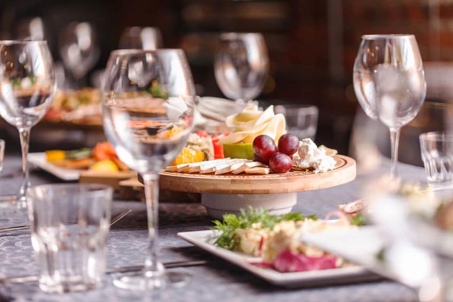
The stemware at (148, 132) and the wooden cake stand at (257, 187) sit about 10.7 inches from each other.
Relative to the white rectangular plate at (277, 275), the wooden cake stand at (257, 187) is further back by 10.8 inches.
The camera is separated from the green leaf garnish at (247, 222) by 45.0 inches.
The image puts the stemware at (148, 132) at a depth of 40.8 inches.
